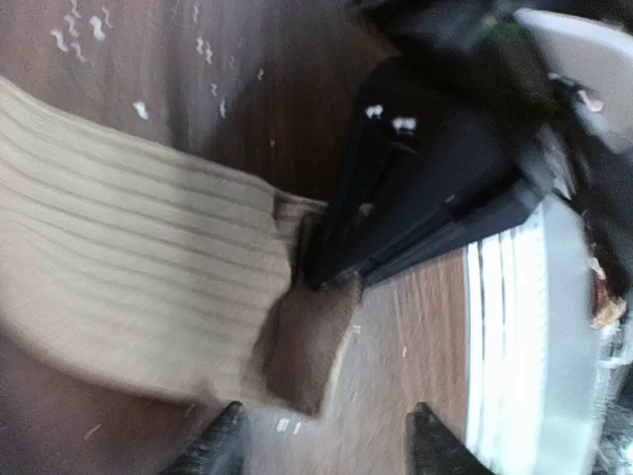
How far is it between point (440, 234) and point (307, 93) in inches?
3.29

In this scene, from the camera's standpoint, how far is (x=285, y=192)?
0.126 meters

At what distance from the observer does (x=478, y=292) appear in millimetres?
195

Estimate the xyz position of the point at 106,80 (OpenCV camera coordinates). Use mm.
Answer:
(-77, -58, 89)

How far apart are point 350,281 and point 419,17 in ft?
0.278

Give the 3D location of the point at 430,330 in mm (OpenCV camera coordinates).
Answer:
(57, 44, 169)

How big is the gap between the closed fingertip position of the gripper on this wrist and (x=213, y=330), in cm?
4.9

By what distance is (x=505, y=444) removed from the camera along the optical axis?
22.2 centimetres

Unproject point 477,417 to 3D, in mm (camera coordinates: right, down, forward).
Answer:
(107, 119, 197)

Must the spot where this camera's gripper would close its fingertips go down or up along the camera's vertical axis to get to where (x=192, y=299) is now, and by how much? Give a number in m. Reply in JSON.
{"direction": "up", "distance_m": 0.036}

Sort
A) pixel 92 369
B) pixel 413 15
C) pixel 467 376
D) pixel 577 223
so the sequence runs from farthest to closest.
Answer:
1. pixel 577 223
2. pixel 467 376
3. pixel 92 369
4. pixel 413 15

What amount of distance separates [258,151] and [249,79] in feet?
0.102

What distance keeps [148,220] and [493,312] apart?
0.686 ft

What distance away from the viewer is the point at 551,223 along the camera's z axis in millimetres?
267

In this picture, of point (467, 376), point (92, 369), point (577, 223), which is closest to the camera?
point (92, 369)

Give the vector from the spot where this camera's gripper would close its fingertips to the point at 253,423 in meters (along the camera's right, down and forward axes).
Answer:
(-0.029, 0.015, 0.021)

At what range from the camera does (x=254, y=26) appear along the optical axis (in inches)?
4.75

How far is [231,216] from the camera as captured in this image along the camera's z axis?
0.115m

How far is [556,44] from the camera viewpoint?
63 millimetres

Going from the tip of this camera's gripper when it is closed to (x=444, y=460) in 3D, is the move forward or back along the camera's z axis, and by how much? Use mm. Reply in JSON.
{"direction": "back", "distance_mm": 31}

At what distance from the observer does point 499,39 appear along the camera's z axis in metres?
0.060

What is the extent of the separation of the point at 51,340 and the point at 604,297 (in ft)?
1.836

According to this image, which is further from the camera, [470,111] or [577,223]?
[577,223]

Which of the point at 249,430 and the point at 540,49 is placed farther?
the point at 249,430

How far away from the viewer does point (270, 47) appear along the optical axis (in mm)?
125

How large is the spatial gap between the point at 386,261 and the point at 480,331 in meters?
0.128

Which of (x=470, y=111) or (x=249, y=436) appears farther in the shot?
(x=249, y=436)
